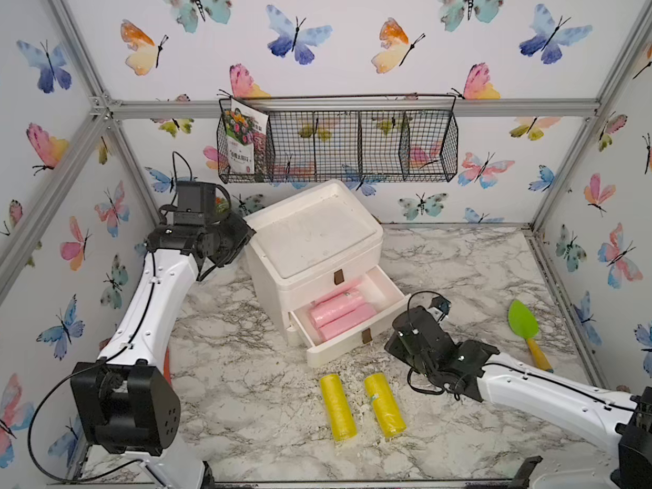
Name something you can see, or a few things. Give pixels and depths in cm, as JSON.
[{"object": "white middle drawer", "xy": [329, 324], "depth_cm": 88.0}, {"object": "green toy shovel", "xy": [522, 320], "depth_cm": 101.6}, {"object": "white drawer cabinet", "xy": [314, 254], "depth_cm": 85.0}]
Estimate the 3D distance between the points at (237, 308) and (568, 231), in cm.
94.7
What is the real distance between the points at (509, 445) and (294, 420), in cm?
45.4
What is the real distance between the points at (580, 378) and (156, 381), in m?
0.939
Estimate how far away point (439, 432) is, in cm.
84.7
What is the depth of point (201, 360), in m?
0.954
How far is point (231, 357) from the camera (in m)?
0.955
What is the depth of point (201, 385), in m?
0.915
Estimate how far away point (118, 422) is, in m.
0.468
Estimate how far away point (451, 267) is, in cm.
113.4
